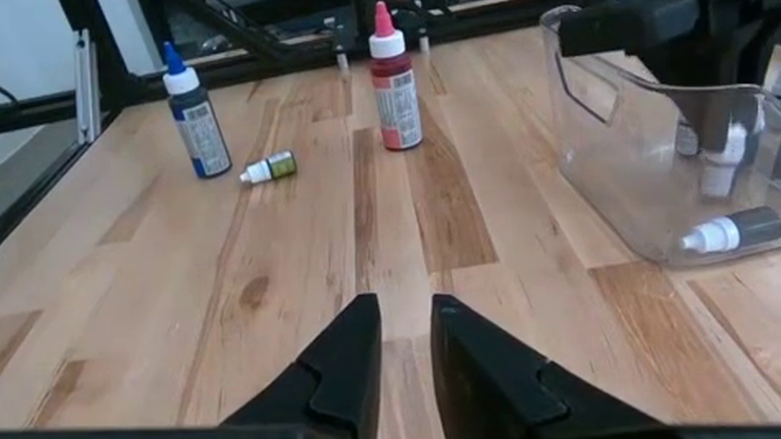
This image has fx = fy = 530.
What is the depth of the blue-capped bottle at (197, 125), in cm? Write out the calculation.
Actual span ≈ 12.1 cm
Edges: (167, 42), (216, 175)
Apparent span = √((216 - 167)² + (175 - 42)²) = 142 px
Depth = focal length · actual span / apparent span = 530 · 12.1 / 142 = 45.2 cm
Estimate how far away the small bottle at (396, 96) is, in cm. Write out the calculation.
Actual span ≈ 11.9 cm
Edges: (380, 2), (405, 148)
Apparent span = √((405 - 380)² + (148 - 2)²) = 148 px
Depth = focal length · actual span / apparent span = 530 · 11.9 / 148 = 42.6 cm
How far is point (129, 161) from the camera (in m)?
0.574
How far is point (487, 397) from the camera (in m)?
0.070
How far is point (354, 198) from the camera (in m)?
0.414
